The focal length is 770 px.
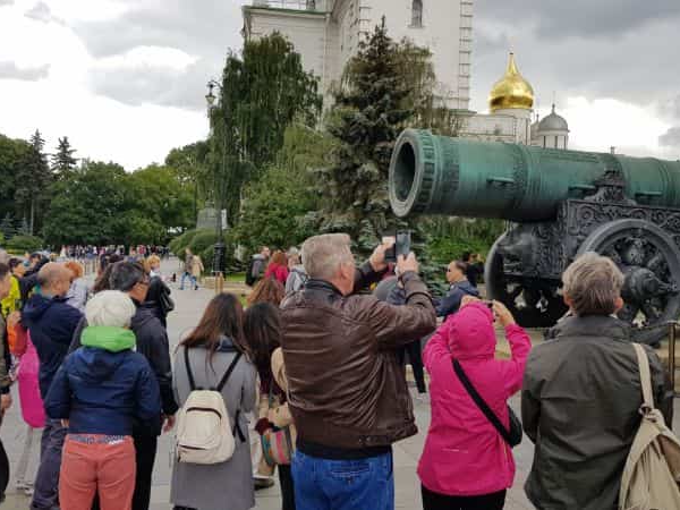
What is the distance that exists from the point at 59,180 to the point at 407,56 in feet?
197

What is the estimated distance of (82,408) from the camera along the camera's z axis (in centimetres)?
370

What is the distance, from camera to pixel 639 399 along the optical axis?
2.78 meters

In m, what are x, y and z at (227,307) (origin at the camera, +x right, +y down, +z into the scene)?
(-0.59, 0.28, 4.03)

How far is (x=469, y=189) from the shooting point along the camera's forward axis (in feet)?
30.2

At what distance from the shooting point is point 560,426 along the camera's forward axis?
9.45 ft

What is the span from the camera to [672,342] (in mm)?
6465

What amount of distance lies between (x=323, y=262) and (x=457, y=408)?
961 millimetres

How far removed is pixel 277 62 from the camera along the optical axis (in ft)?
113

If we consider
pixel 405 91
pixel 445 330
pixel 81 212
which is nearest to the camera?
pixel 445 330

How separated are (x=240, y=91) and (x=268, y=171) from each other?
609 centimetres

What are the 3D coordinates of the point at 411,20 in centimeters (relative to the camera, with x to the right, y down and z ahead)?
(395, -1284, 4199)

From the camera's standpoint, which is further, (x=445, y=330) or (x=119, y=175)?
(x=119, y=175)

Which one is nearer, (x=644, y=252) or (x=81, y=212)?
(x=644, y=252)

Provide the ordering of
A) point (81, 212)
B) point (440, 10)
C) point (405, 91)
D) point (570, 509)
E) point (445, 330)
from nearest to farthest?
point (570, 509), point (445, 330), point (405, 91), point (440, 10), point (81, 212)

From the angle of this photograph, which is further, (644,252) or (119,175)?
(119,175)

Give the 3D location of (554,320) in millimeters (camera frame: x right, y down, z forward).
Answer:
(3139, 952, 11191)

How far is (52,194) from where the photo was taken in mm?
71164

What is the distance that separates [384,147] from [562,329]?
15.3 meters

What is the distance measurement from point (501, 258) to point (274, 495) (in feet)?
21.3

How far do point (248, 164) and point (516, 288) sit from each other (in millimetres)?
23946

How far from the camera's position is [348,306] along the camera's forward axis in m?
2.95

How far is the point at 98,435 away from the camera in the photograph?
3.68 m
